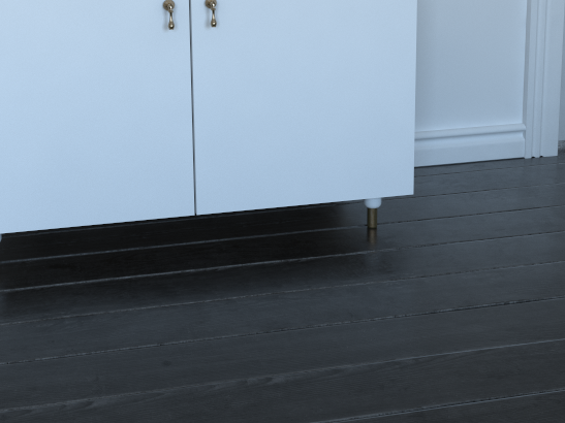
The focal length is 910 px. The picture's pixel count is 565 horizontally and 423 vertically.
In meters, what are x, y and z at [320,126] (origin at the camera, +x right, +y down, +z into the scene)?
(0.10, -0.22, 2.40)

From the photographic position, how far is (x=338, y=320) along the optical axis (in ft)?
6.99

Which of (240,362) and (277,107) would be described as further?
(277,107)

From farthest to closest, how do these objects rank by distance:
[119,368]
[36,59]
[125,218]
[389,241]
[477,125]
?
[477,125] → [389,241] → [125,218] → [36,59] → [119,368]

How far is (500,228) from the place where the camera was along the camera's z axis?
8.68 feet

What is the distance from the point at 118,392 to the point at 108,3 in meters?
0.90

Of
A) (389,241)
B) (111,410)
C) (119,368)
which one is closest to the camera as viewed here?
(111,410)

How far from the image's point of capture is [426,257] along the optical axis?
8.05ft

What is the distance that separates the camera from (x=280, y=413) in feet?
5.89

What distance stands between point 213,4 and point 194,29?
3.4 inches

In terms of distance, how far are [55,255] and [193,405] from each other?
80 centimetres

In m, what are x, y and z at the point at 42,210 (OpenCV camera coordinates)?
(-0.60, 0.00, 2.26)

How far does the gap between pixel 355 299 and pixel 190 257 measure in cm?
47

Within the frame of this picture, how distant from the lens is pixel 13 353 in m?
1.97

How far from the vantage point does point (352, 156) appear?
245 centimetres

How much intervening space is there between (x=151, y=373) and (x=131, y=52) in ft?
2.52

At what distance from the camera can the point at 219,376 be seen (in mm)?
1909

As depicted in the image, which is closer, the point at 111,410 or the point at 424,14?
the point at 111,410

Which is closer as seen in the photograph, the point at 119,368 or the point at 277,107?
the point at 119,368

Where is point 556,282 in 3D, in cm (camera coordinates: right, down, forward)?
(65, 16, 233)

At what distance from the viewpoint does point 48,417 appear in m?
1.76

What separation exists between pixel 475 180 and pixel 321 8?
982mm

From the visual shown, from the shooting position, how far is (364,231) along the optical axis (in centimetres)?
261
